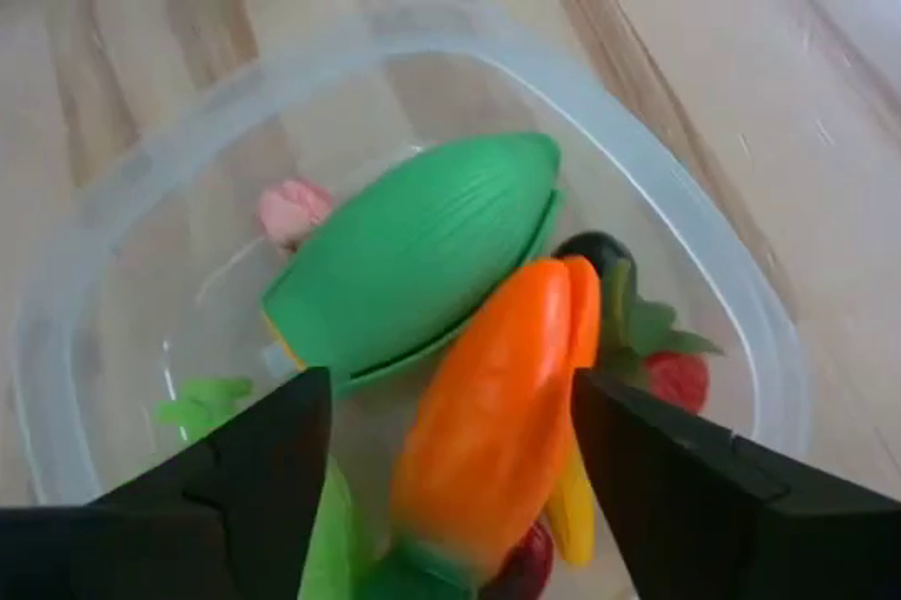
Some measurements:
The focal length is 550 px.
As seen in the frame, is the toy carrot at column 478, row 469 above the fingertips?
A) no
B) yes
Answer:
A
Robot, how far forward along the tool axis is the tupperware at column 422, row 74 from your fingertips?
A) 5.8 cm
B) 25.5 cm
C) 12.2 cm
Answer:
C
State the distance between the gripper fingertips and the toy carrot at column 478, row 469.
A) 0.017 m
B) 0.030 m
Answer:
A
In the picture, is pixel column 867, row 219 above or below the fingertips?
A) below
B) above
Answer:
B
